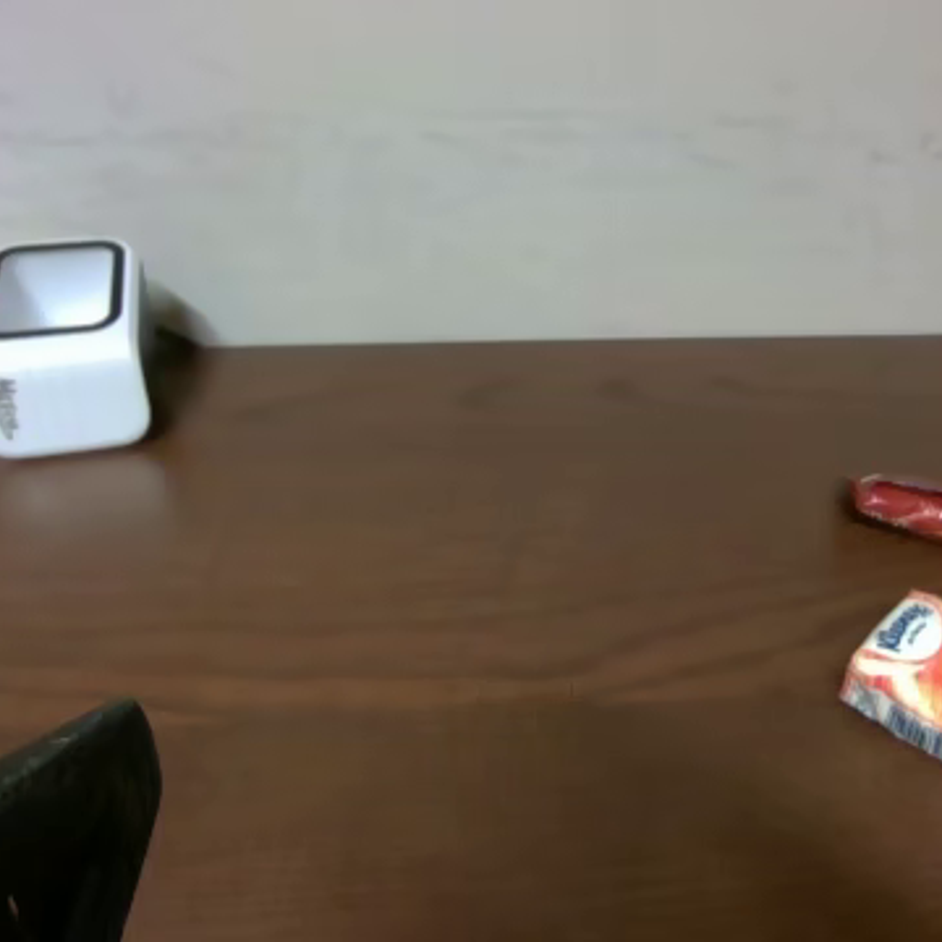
Compared with the fingertips, the orange snack packet located at (x=940, y=679) sits off to the side by 13.1 centimeters right.
Looking through the camera, the orange snack packet located at (x=940, y=679) is about 30.6 centimeters away.
To be in line with the barcode located at (x=911, y=731), the fingertips should slide 12.1 centimeters right.
In camera coordinates, the barcode located at (x=911, y=731) has a depth of 30.7 centimeters.
